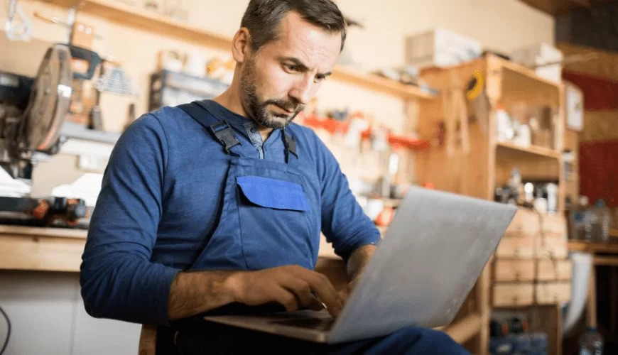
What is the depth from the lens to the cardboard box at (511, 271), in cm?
317.0
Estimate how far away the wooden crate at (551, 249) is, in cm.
337.9
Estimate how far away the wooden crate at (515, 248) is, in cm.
318.0
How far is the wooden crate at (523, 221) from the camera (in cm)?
322.7
